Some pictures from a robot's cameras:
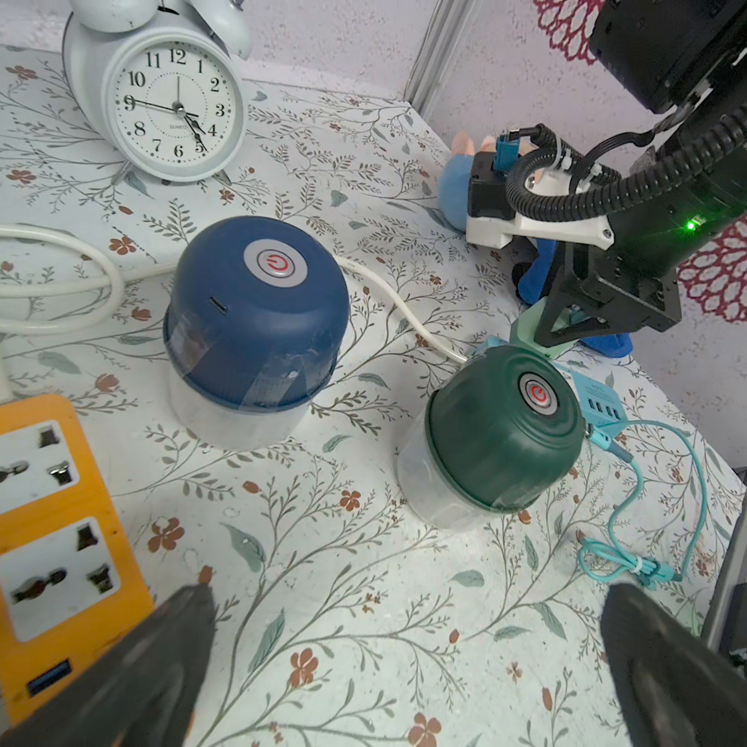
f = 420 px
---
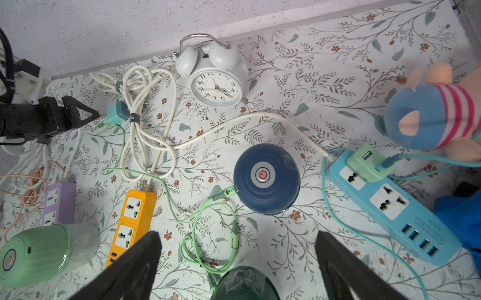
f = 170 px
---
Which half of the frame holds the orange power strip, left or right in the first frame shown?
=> left
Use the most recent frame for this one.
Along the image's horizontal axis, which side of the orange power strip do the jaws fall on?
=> right
